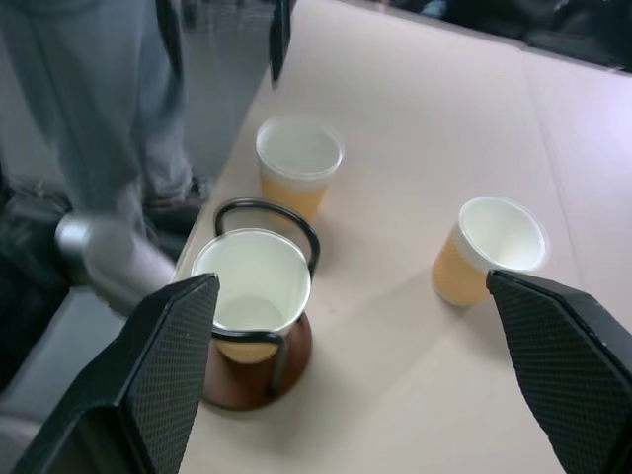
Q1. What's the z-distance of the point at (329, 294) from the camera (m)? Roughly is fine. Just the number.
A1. 0.35

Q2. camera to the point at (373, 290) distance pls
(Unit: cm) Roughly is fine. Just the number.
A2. 36

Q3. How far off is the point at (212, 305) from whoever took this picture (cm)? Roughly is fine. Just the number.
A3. 10

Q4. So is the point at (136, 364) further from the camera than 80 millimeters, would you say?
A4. No.

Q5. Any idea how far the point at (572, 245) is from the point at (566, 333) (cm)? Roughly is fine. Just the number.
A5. 44

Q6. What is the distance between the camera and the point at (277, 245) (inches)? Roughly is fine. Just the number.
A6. 10

